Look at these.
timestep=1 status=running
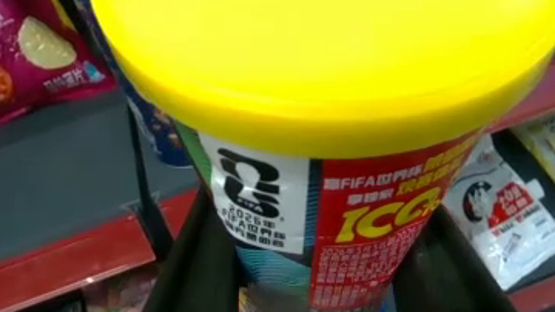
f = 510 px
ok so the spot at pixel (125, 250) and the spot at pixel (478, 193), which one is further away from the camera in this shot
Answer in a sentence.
The spot at pixel (478, 193) is further.
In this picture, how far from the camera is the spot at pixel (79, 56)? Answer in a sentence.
The camera is 49 cm from the spot at pixel (79, 56).
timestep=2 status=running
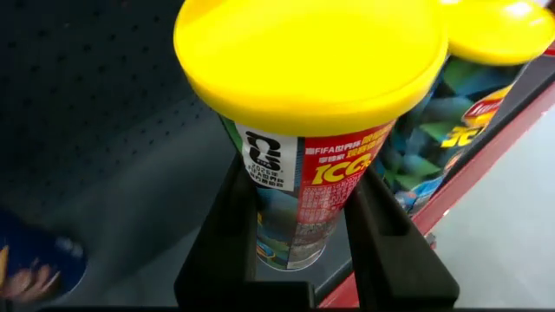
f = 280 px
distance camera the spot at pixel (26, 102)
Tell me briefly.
Roughly 29 cm from the viewpoint.
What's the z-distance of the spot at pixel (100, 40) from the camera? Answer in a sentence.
Its depth is about 30 cm.
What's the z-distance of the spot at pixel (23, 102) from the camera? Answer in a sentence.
I'd say 29 cm.
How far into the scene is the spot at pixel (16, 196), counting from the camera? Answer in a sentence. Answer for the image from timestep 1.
It's 42 cm away.
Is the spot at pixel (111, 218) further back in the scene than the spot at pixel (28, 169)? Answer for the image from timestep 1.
No
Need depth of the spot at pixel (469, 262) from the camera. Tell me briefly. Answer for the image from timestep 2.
Approximately 117 cm.
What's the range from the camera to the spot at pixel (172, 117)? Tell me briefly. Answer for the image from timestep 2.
41 cm from the camera.
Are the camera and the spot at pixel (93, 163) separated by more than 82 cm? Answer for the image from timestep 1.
No
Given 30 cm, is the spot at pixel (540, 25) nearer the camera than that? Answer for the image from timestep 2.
Yes
